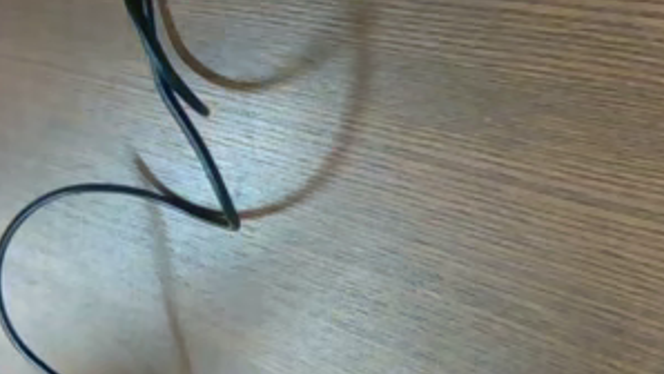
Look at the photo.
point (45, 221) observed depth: 0.355 m
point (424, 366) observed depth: 0.229 m
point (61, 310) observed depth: 0.378 m
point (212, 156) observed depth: 0.260 m
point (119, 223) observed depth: 0.314 m
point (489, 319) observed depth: 0.206 m
